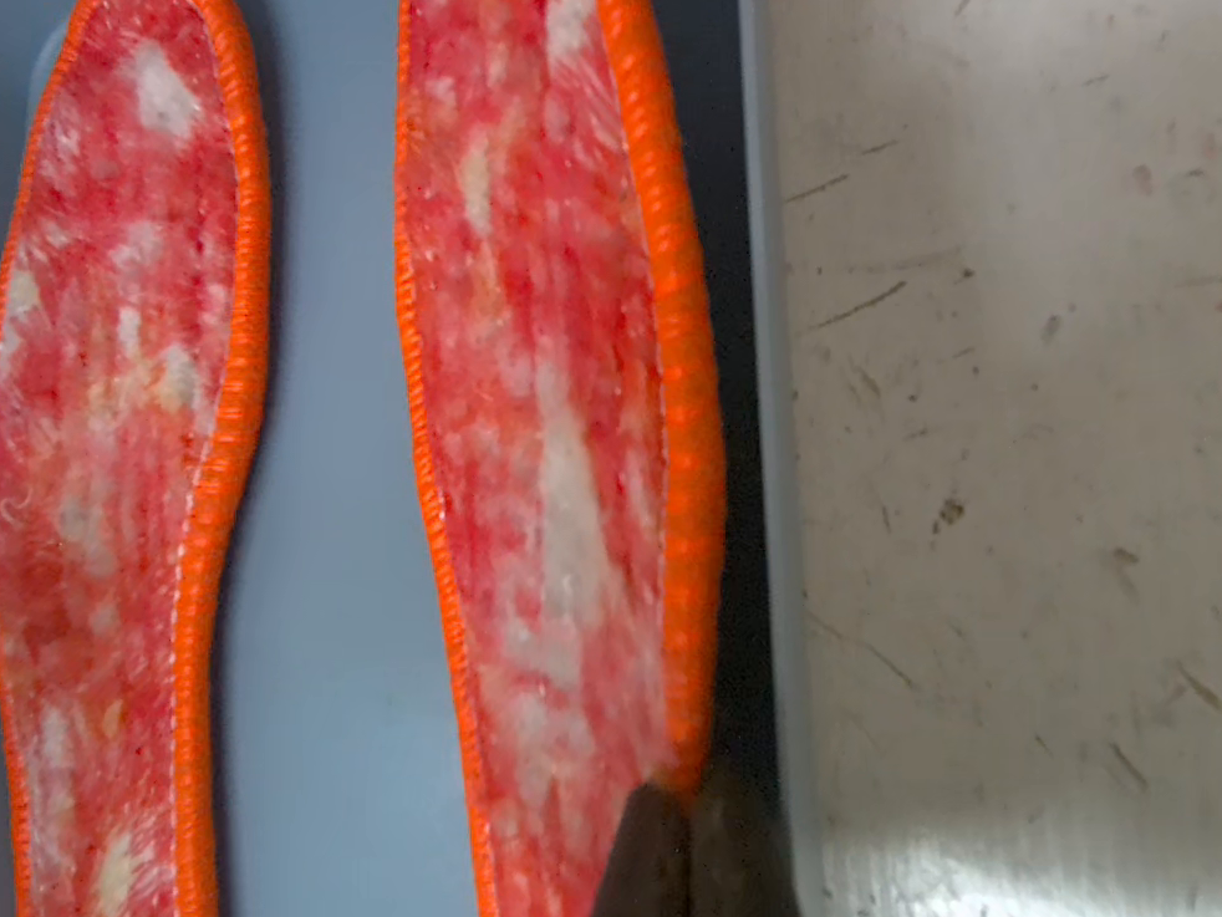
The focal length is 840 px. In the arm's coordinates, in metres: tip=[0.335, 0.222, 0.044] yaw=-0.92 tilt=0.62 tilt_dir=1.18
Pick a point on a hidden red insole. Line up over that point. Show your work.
Hidden red insole: at (549, 254)
Spot straight below the gripper: (762, 726)
Offset right in the image: about -0.019 m
Offset up in the image: about 0.063 m
Image right, in the arm's axes = (cos(yaw), sin(yaw)) = (cos(-0.92), sin(-0.92)) = (0.606, -0.796)
Image up, in the arm's axes = (-sin(yaw), cos(yaw)) = (0.796, 0.606)
Move = offset right * image right + offset up * image up = -0.019 * (0.606, -0.796) + 0.063 * (0.796, 0.606) = (0.039, 0.053) m
Target = tip + move = (0.335, 0.222) + (0.039, 0.053) = (0.374, 0.275) m
Length of the move = sqrt(0.039^2 + 0.053^2) = 0.066 m
Lined up already (within 0.02 m)? 0.066 >= 0.02, so no
